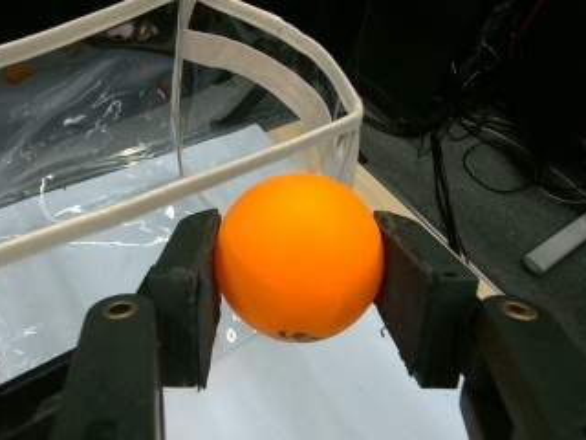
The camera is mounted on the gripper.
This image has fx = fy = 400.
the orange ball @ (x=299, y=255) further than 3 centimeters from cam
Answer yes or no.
yes
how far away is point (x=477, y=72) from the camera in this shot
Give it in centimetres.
174 centimeters
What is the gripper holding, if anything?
It is holding a smooth orange ball between its two jaws.
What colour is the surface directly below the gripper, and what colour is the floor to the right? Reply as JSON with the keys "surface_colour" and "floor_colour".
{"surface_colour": "white", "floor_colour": "grey"}
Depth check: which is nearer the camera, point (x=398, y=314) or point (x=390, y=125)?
point (x=398, y=314)
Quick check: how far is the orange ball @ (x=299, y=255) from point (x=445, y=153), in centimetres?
167 centimeters
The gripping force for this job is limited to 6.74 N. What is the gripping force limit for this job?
6.74 N
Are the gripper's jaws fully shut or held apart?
The jaws are held apart by something between them.
